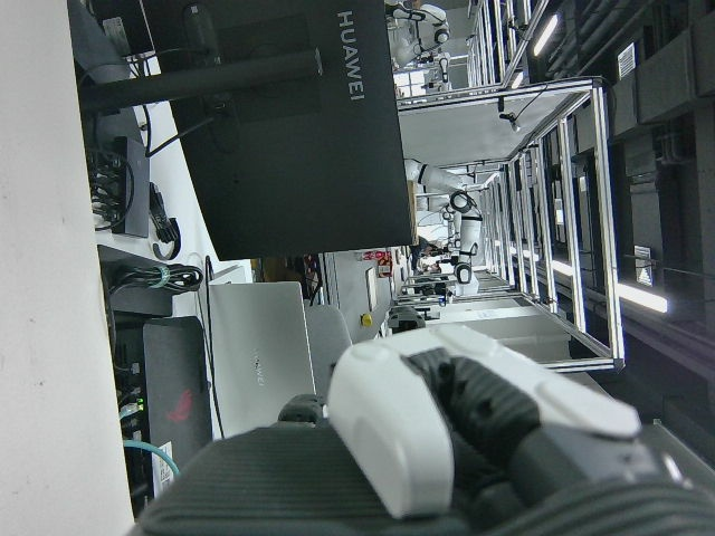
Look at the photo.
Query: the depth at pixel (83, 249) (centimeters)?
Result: The camera sees pixel (83, 249) at a depth of 55.0cm.
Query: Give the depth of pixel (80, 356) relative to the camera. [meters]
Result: Looking through the camera, pixel (80, 356) is about 0.531m away.
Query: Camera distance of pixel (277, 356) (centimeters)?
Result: The camera is separated from pixel (277, 356) by 92.0cm.
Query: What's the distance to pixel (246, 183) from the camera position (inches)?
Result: Measured from the camera, pixel (246, 183) is 30.4in away.
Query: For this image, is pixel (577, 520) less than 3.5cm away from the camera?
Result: No
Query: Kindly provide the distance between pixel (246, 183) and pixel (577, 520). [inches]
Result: A string stretched from pixel (246, 183) to pixel (577, 520) would measure 29.6in.
